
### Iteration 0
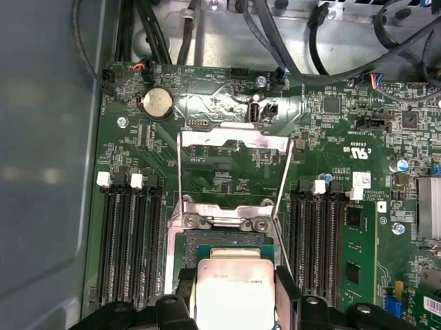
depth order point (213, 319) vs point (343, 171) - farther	point (343, 171)
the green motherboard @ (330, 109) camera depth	0.195 meters
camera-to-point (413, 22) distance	0.220 meters

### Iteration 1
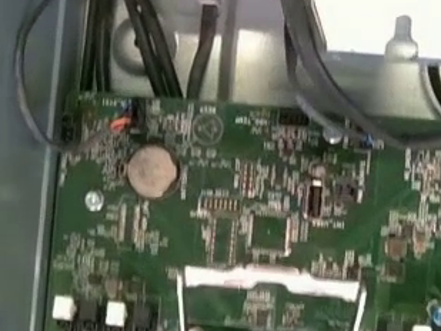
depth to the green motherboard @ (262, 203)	0.229 meters
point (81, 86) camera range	0.243 meters
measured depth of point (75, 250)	0.237 meters
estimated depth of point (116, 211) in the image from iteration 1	0.235 meters
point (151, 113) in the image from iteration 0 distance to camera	0.183 meters
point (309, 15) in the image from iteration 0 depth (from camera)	0.213 meters
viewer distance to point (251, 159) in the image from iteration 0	0.189 meters
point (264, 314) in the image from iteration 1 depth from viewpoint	0.229 meters
